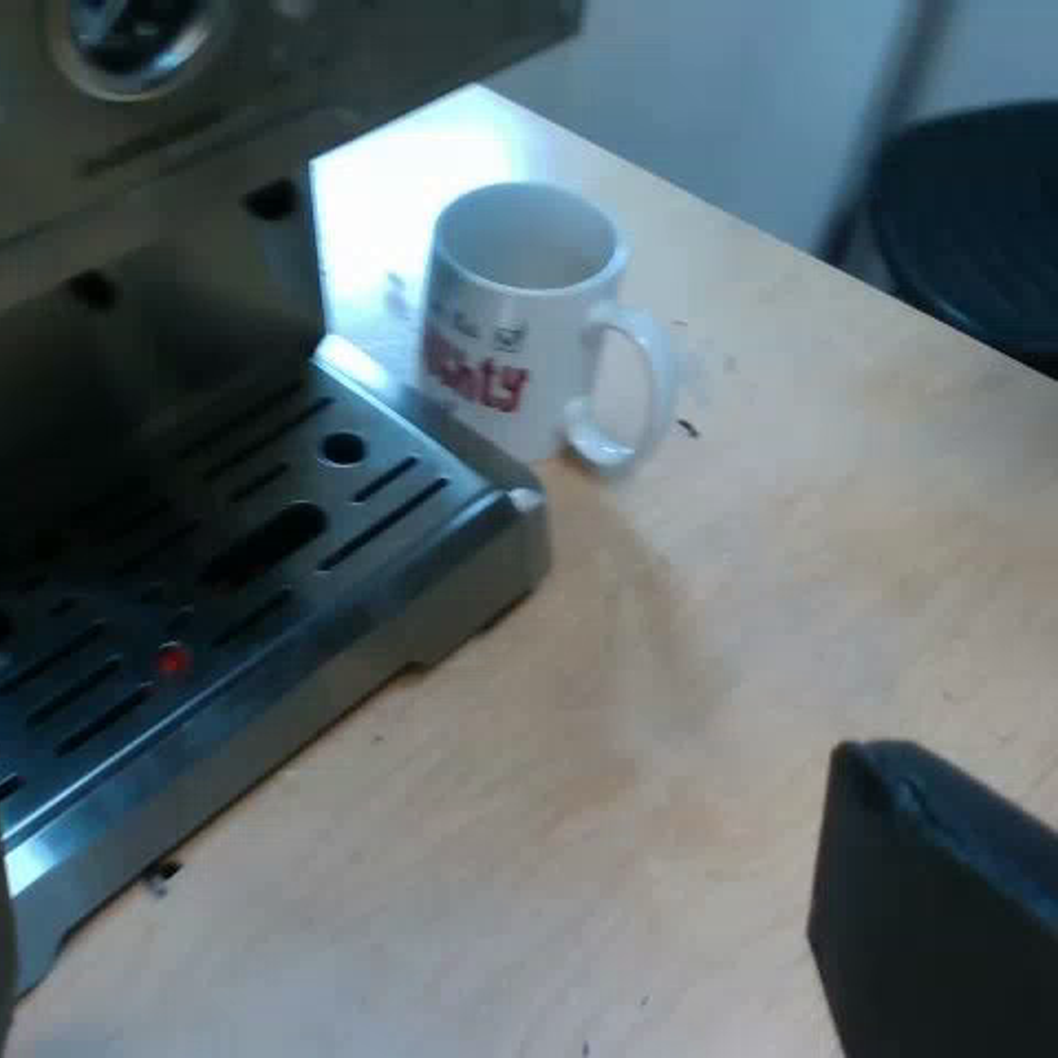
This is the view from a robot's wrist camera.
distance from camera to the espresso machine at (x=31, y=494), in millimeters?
474mm
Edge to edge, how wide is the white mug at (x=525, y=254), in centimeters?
9.7cm
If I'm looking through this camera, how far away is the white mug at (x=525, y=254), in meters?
0.591m
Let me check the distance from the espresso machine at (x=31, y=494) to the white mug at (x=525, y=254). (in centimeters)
24.8cm
